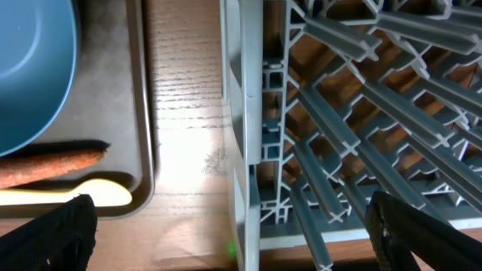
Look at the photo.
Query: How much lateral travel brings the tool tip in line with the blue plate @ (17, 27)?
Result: The left-right offset of the blue plate @ (17, 27) with respect to the end effector is 5.8 inches to the left.
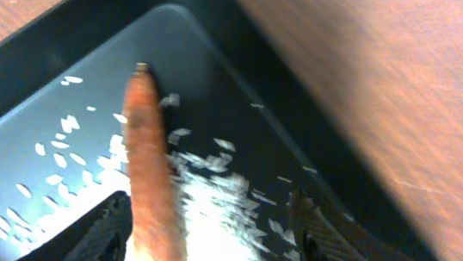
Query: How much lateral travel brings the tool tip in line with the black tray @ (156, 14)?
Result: The left-right offset of the black tray @ (156, 14) with respect to the end effector is 1.2 inches to the left.
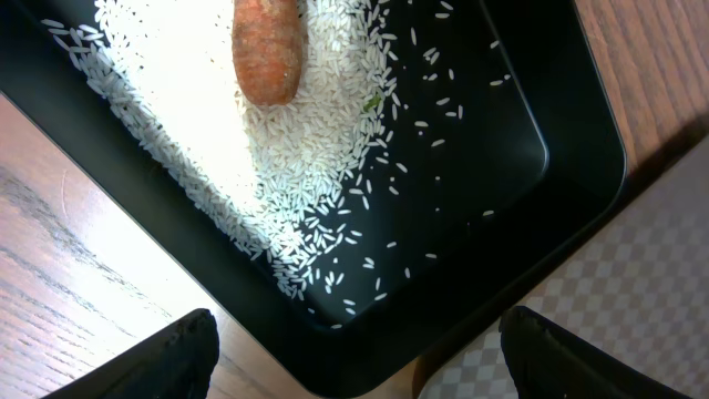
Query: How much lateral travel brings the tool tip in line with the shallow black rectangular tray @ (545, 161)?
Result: The left-right offset of the shallow black rectangular tray @ (545, 161) with respect to the end effector is 4.3 inches to the right.
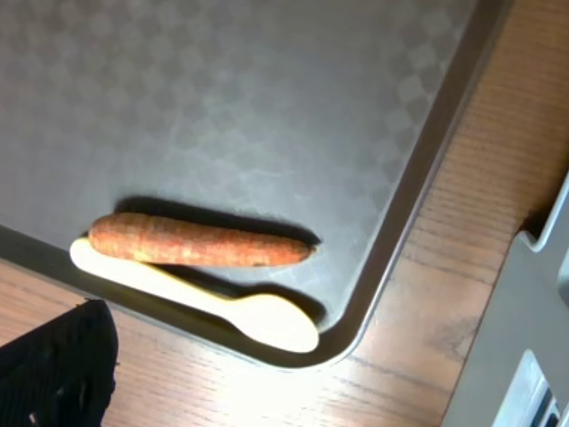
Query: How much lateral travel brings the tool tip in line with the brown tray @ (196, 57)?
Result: The left-right offset of the brown tray @ (196, 57) with respect to the end effector is 3.2 inches to the left.
